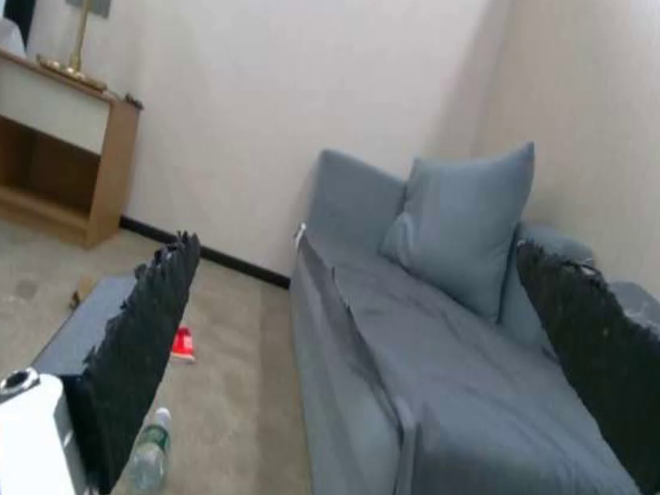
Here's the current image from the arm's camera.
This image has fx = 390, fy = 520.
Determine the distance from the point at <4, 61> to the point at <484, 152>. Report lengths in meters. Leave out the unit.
2.00
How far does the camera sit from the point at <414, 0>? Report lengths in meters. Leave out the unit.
1.91
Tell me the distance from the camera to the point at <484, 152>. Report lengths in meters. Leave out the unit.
1.96
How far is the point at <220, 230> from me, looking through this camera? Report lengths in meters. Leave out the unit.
1.90
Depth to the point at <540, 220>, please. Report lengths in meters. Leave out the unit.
1.46
